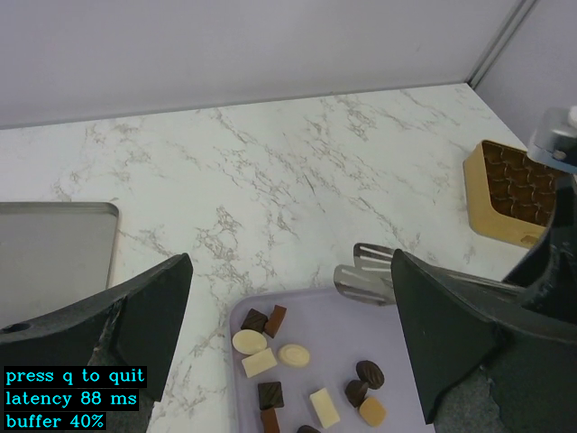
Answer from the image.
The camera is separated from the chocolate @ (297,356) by 0.42 m.
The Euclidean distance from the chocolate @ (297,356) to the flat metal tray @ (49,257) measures 0.33 m.
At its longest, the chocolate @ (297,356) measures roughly 0.04 m.
